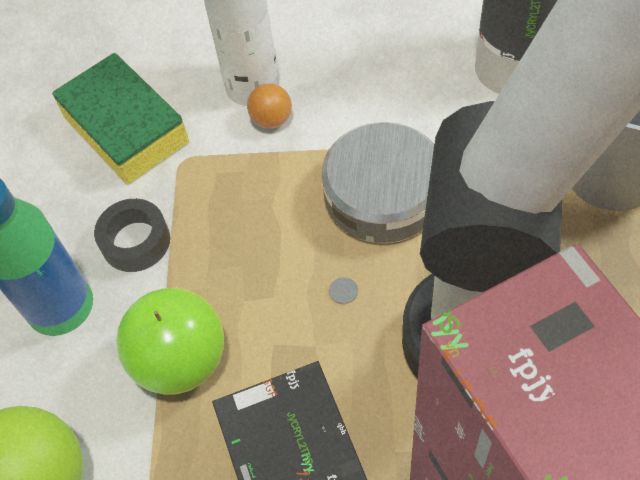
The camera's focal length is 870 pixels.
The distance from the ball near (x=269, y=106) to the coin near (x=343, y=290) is 15.2 centimetres.
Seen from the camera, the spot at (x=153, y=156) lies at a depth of 64.2 centimetres.
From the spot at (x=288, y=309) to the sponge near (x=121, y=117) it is 19.5 centimetres.
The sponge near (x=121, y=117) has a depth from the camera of 63.9 centimetres.
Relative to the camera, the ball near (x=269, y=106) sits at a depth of 63.7 centimetres.
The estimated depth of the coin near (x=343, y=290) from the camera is 58.5 centimetres.
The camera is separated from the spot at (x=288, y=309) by 58.3 centimetres.
